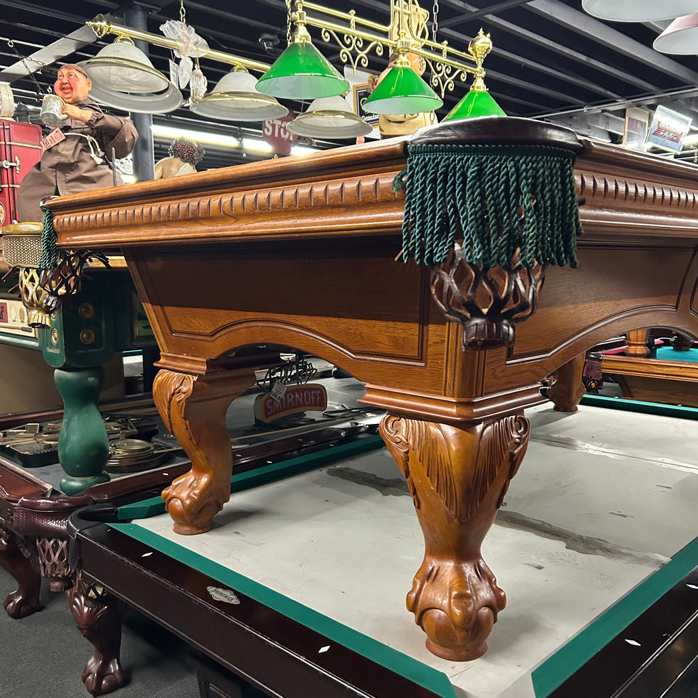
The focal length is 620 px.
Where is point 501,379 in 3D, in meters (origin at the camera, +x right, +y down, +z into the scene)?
(0.20, 0.04, 0.80)

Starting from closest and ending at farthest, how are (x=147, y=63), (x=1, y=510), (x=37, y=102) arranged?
(x=1, y=510)
(x=147, y=63)
(x=37, y=102)

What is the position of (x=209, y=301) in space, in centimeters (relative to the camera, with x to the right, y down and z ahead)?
(-26, -9, 114)

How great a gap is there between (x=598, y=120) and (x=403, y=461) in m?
9.15

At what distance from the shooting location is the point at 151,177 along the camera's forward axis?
189 inches

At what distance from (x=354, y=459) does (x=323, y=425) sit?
74 centimetres

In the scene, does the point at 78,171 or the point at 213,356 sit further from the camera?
the point at 78,171

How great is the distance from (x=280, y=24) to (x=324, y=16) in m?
0.53

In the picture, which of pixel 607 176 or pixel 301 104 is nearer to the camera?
pixel 607 176

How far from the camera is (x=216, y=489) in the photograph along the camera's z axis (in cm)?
130

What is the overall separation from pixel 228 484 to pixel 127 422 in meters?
1.14

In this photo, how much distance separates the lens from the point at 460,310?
0.66m

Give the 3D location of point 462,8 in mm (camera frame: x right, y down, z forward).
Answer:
(906, -2718, 4930)

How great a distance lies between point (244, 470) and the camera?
164 centimetres

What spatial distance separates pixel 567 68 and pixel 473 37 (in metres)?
1.70

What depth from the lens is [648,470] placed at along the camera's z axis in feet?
5.65

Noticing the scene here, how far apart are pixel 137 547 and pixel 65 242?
0.63 metres

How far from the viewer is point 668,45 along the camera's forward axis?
297cm

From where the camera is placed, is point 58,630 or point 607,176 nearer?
point 607,176

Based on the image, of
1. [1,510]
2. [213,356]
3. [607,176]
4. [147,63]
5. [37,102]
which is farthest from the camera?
[37,102]

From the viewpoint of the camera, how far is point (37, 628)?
154 cm

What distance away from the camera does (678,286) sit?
3.84 feet

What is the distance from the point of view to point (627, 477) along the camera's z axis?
5.44 ft
